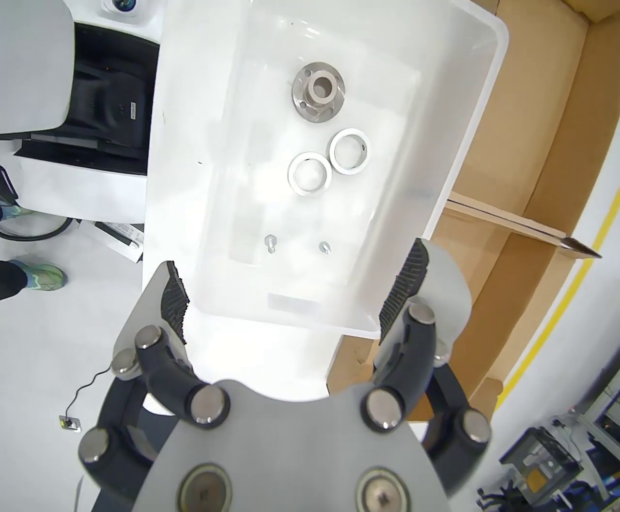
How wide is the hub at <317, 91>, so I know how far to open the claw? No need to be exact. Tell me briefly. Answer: The hub at <317, 91> measures 56 millimeters across.
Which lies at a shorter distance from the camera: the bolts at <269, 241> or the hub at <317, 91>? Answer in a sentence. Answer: Weighing the bolts at <269, 241> against the hub at <317, 91> for camera distance, the nearer is the hub.
